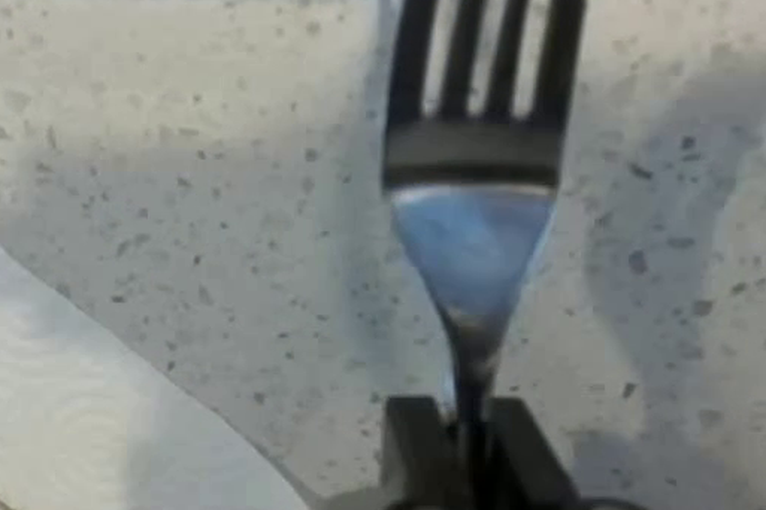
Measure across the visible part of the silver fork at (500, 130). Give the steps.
Physical span: about 2.5 cm
Edges: (387, 114), (563, 140)
Span in the image = sqrt((563 - 387)^2 + (140 - 114)^2) = 178 px
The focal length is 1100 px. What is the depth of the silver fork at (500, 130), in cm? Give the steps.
Depth = focal length * physical span / span in the image = 1100 * 2.5 / 178 = 15.4 cm
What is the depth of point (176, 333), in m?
0.25
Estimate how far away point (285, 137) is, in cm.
22.6
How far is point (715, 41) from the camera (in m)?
0.20
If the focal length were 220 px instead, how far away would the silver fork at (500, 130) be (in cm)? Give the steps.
Depth = focal length * physical span / span in the image = 220 * 2.5 / 178 = 3.1 cm
